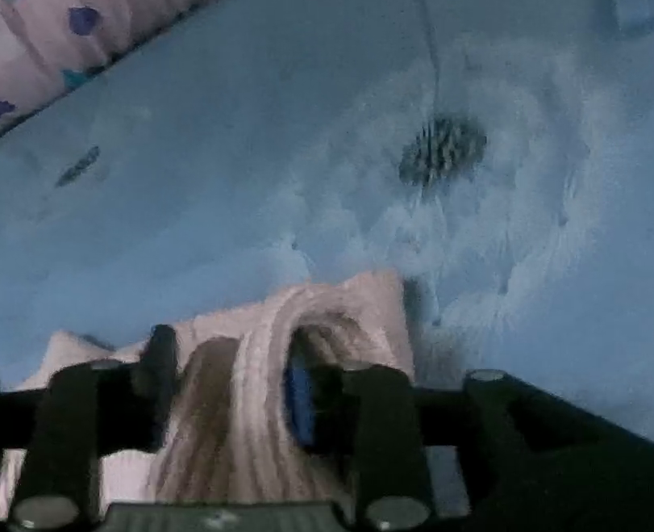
[request] Work out how far the spot at (88,2) is from the camera's viewpoint. No need to be exact.
[reply] 595 millimeters.
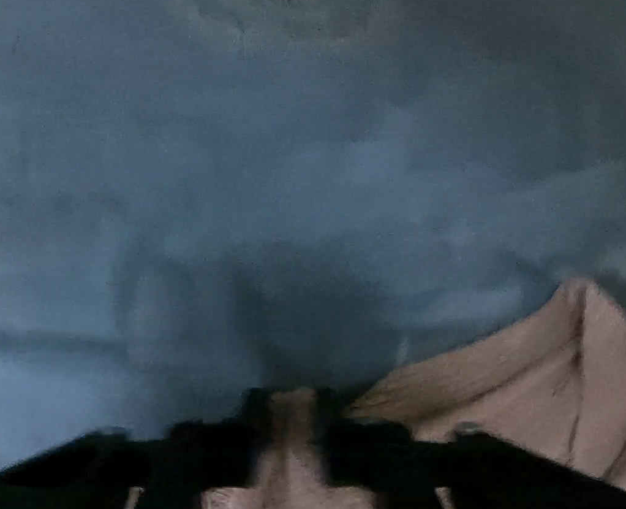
[request] Work out how far the spot at (29,368) is from the camera's viewpoint. No need to be exact.
[reply] 144 millimeters.
